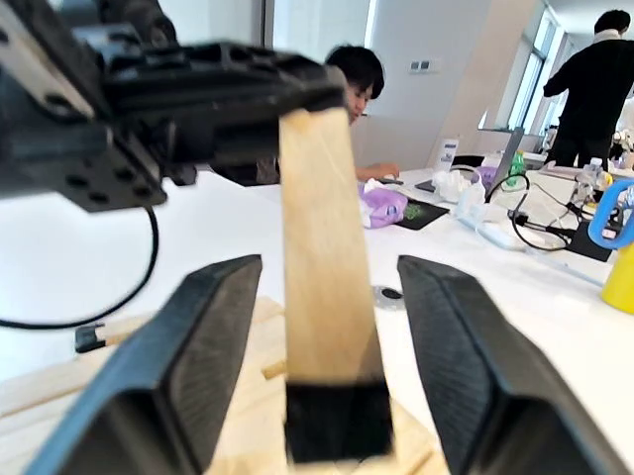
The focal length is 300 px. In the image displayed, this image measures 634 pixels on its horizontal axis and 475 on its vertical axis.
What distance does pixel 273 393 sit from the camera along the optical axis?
21.8 cm

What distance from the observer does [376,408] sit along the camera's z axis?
7.8cm

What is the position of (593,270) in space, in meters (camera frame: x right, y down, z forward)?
(0.514, 0.034, 0.563)

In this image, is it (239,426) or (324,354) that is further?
(239,426)

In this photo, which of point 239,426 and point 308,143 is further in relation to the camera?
point 239,426

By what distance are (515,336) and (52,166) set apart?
138 millimetres

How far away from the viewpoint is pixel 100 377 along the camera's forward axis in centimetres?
5.3

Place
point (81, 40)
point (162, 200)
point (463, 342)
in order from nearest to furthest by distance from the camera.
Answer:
point (463, 342) → point (81, 40) → point (162, 200)

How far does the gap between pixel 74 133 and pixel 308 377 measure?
10.4cm

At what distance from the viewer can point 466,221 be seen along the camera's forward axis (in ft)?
2.409

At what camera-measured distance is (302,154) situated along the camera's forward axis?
10.7cm

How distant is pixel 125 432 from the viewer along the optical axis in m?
0.051

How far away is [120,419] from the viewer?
0.050 metres

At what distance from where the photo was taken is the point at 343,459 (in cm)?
7.5

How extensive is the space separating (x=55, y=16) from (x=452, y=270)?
129mm

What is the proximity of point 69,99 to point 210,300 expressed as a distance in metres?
0.078

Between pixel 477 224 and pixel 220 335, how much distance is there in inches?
28.76

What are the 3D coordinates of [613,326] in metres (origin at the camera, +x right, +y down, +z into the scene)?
(0.390, 0.098, 0.396)

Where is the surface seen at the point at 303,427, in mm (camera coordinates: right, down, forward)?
(-4, 44, 77)

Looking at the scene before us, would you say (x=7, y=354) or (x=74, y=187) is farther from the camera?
(x=7, y=354)

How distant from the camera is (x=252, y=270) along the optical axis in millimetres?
95

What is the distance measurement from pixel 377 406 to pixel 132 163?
0.110m

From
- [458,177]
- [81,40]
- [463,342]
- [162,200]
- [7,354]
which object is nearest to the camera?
[463,342]
